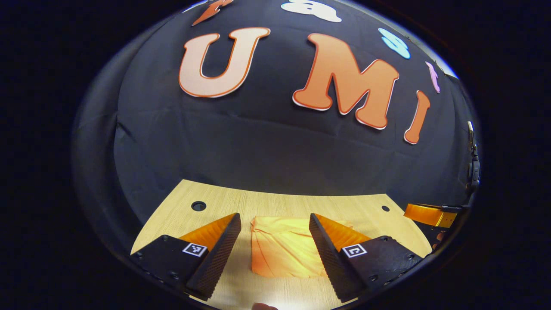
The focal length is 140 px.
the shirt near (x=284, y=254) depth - 276 mm.
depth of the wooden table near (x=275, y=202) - 499 mm.
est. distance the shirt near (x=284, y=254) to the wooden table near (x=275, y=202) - 243 mm.
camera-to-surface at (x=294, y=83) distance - 346 mm.
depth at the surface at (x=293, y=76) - 336 mm.
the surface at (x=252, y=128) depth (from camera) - 416 mm.
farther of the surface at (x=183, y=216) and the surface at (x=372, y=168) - The surface at (x=372, y=168).
